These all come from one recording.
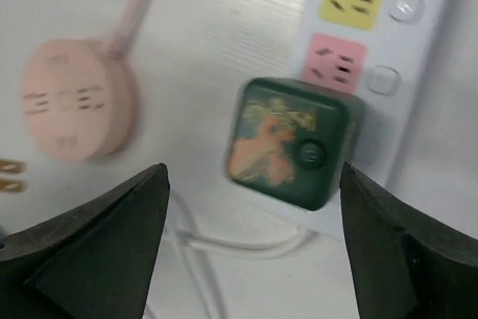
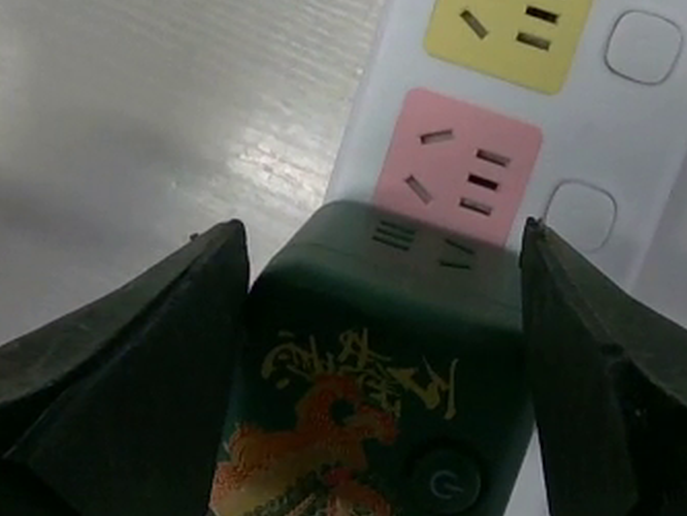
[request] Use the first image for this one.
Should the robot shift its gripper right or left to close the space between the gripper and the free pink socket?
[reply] Right
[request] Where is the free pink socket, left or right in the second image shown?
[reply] Right
